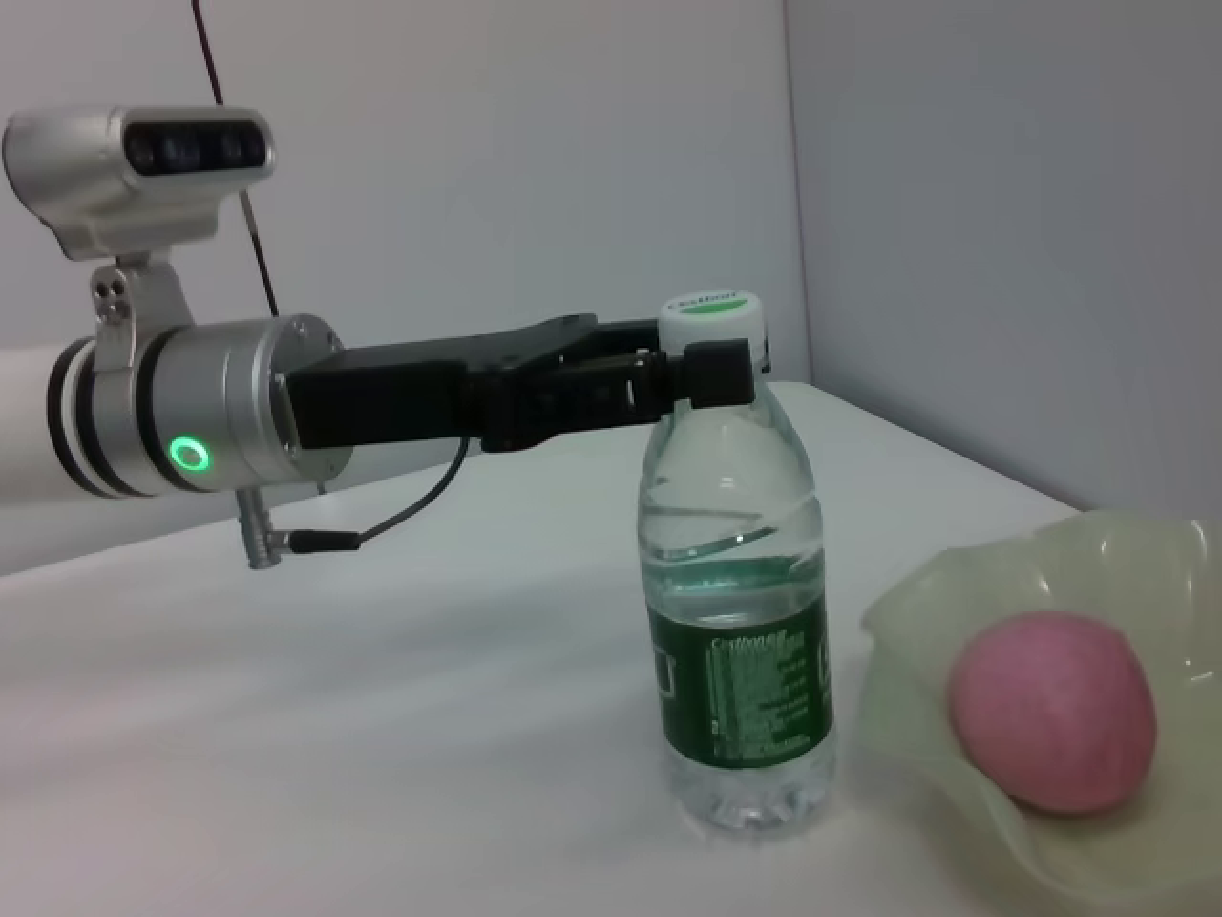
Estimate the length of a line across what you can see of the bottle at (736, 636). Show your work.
True size ≈ 18.8 cm
Opposite edges: (715, 292), (748, 832)
Apparent size = √((748 − 715)² + (832 − 292)²) = 541 px
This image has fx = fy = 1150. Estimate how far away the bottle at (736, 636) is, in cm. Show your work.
Depth = focal length × true size ÷ apparent size = 1150 × 18.8 ÷ 541 = 40.0 cm
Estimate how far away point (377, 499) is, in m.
0.74
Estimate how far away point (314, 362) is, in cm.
38.7
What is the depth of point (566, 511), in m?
0.69
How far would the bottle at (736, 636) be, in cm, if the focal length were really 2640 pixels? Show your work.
Depth = focal length × true size ÷ apparent size = 2640 × 18.8 ÷ 541 = 91.7 cm
